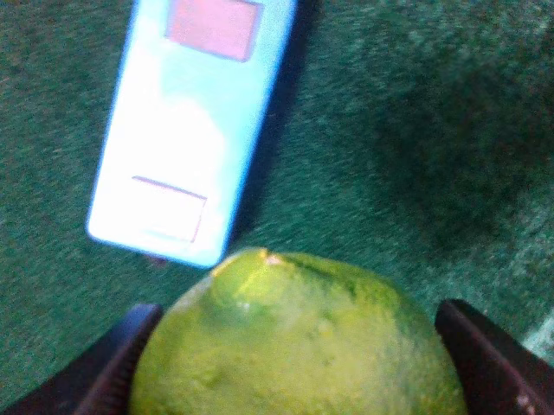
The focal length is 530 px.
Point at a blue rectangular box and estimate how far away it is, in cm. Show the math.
Pixel: (186, 130)
Opposite edges: (113, 101), (258, 136)
Size in the image = √((258 - 113)² + (136 - 101)²) = 149 px
Actual size ≈ 5.5 cm
Distance from the camera = focal length · actual size / size in the image = 530 · 5.5 / 149 = 19.6 cm
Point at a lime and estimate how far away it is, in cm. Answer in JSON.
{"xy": [295, 328], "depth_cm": 8.3}
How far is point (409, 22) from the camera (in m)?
0.210
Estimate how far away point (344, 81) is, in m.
0.217
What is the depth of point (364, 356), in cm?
8.2
